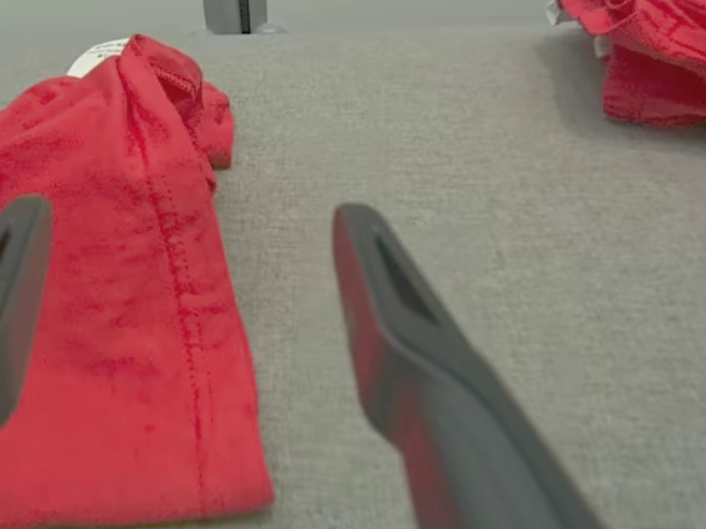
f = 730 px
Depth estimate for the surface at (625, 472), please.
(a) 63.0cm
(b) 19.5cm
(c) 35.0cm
(b)

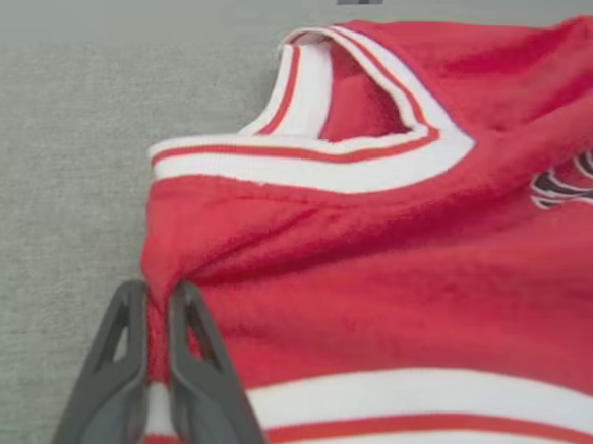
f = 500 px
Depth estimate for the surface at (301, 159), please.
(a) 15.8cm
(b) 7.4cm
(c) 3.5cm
(a)

